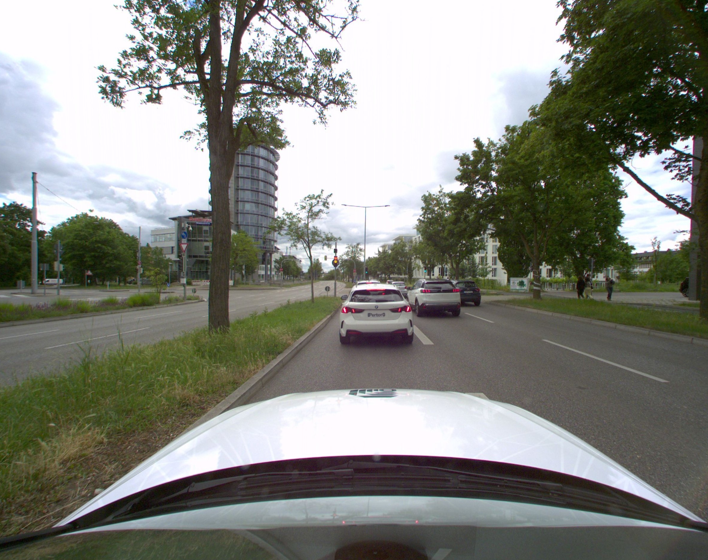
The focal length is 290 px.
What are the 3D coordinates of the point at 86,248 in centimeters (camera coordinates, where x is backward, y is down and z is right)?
(-4842, -502, -4246)

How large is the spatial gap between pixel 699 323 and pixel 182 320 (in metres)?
16.8

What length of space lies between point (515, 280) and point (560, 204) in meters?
16.0

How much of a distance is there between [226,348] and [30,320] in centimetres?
1276

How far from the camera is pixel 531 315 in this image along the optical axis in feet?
38.0

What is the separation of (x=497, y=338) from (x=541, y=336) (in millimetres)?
1208

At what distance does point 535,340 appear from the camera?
23.0 ft

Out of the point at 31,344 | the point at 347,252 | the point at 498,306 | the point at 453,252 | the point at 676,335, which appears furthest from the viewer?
the point at 347,252

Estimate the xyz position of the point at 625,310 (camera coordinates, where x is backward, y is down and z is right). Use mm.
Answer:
(-11252, 1215, 11145)

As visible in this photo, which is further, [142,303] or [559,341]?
[142,303]

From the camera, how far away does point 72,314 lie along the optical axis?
14347mm

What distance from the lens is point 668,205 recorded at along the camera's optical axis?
8477mm

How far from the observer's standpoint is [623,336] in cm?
717

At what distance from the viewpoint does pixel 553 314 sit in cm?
1126

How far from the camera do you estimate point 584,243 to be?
92.3ft

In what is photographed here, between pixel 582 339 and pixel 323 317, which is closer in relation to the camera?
pixel 582 339

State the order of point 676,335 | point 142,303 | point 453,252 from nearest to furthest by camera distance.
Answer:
point 676,335 → point 142,303 → point 453,252

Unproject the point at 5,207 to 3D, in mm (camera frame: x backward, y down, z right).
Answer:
(-59933, -13860, -67521)

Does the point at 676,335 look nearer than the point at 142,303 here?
Yes

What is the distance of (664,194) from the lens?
8.54 meters

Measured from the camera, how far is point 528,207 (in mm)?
15787

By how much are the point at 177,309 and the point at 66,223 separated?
61421 mm

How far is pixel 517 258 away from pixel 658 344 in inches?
1001
